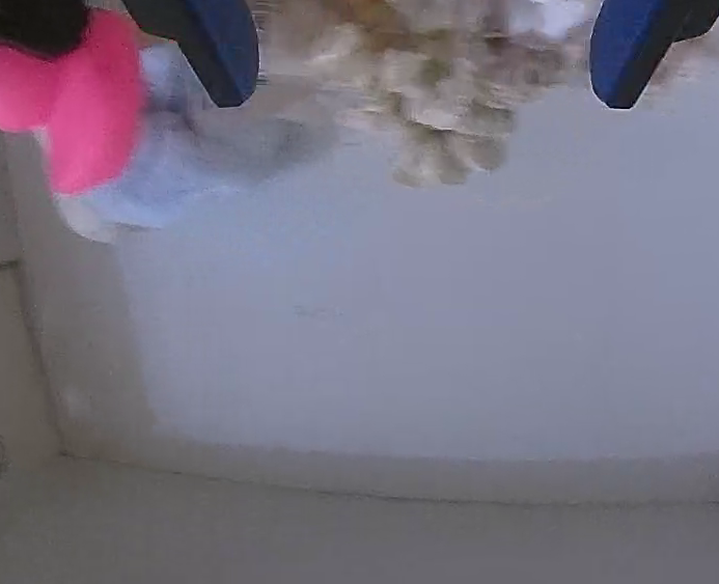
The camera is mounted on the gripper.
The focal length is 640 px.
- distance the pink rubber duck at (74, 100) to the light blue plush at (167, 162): 0.055 meters.
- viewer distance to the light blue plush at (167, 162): 0.194 meters.
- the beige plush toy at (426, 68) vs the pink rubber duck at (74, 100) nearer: The pink rubber duck.
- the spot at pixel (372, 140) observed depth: 0.215 meters.
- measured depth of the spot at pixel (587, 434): 0.226 meters.
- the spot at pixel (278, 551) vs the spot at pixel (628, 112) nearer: The spot at pixel (628, 112).
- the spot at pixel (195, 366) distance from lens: 0.271 meters.
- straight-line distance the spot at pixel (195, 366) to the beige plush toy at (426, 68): 0.162 meters.
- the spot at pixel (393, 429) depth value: 0.250 meters.
